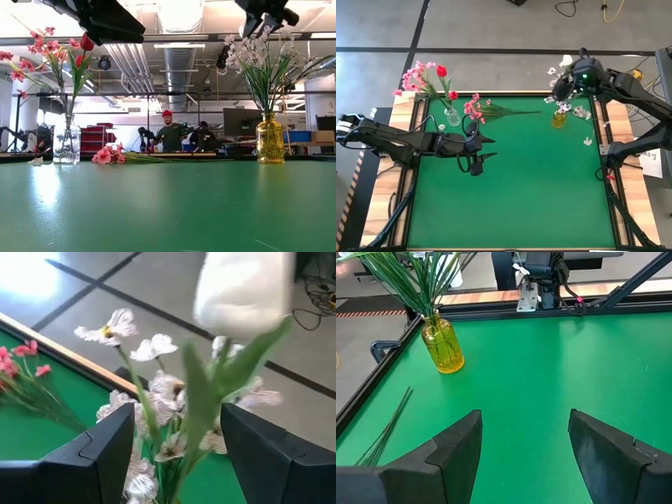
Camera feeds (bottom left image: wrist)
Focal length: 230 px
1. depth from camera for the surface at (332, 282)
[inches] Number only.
91.6
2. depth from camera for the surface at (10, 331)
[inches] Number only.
20.7
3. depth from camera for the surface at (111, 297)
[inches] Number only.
74.8
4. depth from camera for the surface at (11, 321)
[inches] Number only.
21.3
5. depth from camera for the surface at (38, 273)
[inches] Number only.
78.5
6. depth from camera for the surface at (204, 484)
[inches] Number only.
15.8
